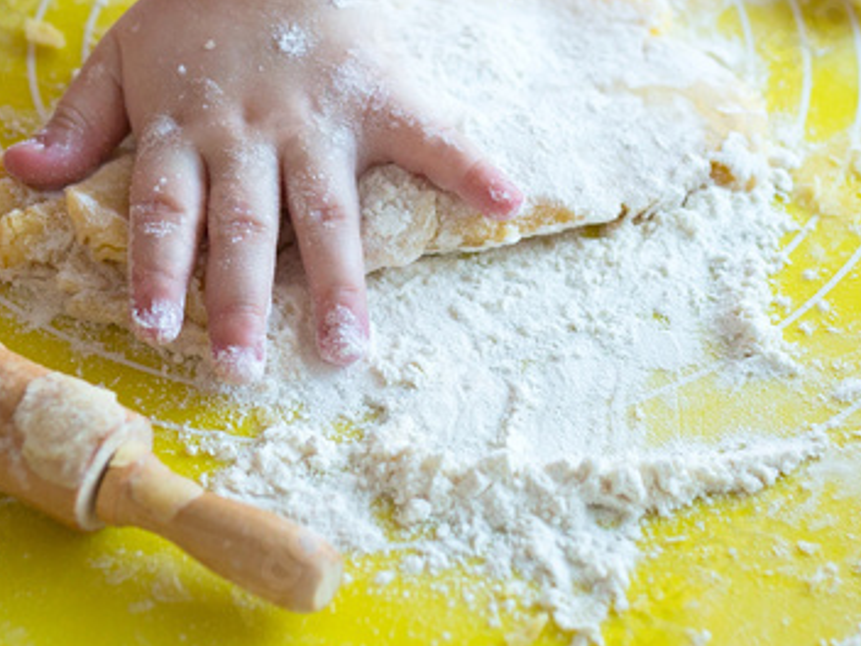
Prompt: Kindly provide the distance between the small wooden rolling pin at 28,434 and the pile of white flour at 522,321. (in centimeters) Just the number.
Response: 10.1

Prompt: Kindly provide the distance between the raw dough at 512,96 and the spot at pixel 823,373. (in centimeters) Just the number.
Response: 8.8

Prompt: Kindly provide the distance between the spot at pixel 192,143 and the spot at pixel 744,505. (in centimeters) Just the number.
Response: 13.1

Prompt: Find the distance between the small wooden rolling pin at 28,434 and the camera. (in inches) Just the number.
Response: 16.3

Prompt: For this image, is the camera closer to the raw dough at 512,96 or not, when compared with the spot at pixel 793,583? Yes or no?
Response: no

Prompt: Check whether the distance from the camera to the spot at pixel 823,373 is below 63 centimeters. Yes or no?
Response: yes

